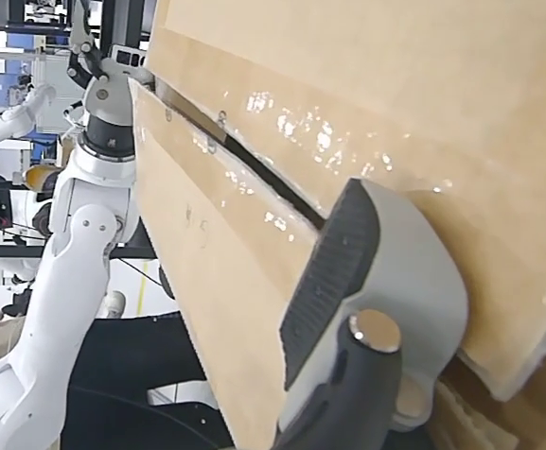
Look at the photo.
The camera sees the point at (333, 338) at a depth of 84 mm.
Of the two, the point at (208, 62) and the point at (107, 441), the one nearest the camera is the point at (208, 62).
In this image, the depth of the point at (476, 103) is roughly 98 mm.
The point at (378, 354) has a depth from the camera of 80 mm.
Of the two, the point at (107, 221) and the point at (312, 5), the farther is the point at (107, 221).
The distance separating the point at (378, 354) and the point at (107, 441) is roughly 896 mm.
